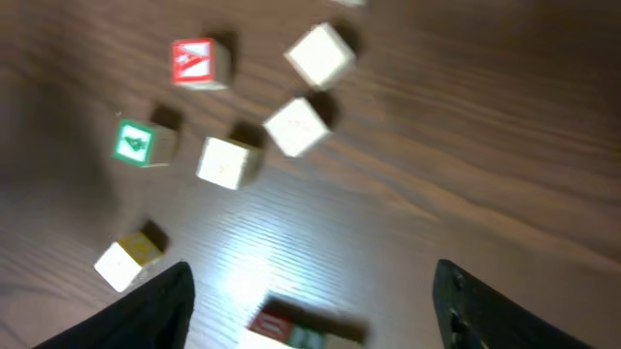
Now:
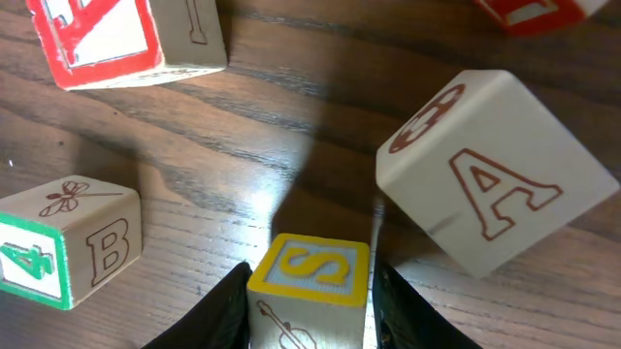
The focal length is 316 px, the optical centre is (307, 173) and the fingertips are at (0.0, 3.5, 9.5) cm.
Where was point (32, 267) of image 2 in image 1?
[135, 146]
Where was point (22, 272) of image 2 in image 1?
[129, 149]
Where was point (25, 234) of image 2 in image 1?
[139, 132]
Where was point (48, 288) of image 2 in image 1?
[138, 156]
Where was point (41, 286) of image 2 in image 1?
[135, 155]
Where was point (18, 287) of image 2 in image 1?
[125, 155]
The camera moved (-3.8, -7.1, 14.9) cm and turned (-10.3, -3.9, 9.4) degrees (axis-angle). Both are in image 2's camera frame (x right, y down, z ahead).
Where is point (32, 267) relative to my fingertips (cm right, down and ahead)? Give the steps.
Match in image 1: (135, 146)
Lens distortion: small
Corrected for the turn = (135, 146) rotated by (10.3, 3.9, -9.4) degrees = (152, 116)
Disparity in y = 116 - 267 = -151 px
Pixels from centre = 116 - 173 = -57 px
Depth = (focal length × move down - pixels from centre × move ahead) / disparity = (316 × (-7.1) - (-57) × 14.9) / (-151) = (-2243.6 - (-849.3)) / (-151) = -1394.3 / (-151) = 9.2 cm
Right of the camera = (x - centre x) × depth / focal length = (32 - 307) × 9.2 / 316 = -8.0 cm
Down from the camera = (y - centre y) × depth / focal length = (267 - 173) × 9.2 / 316 = 2.7 cm
From the fingertips = (right, down, depth) - fingertips = (-8.0, 2.7, 9.2) - (0.0, 3.5, 9.5) = (-8.0, -0.8, -0.3) cm
Between the fingers? no
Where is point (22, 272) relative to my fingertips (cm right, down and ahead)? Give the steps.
Match in image 1: (129, 149)
Lens distortion: small
Corrected for the turn = (129, 149) rotated by (10.3, 3.9, -9.4) degrees = (147, 120)
Disparity in y = 120 - 272 = -152 px
Pixels from centre = 120 - 173 = -53 px
Depth = (focal length × move down - pixels from centre × move ahead) / disparity = (316 × (-7.1) - (-53) × 14.9) / (-152) = (-2243.6 - (-789.7)) / (-152) = -1453.9 / (-152) = 9.6 cm
Right of the camera = (x - centre x) × depth / focal length = (22 - 307) × 9.6 / 316 = -8.7 cm
Down from the camera = (y - centre y) × depth / focal length = (272 - 173) × 9.6 / 316 = 3.0 cm
From the fingertips = (right, down, depth) - fingertips = (-8.7, 3.0, 9.6) - (0.0, 3.5, 9.5) = (-8.7, -0.5, 0.1) cm
Between the fingers? no
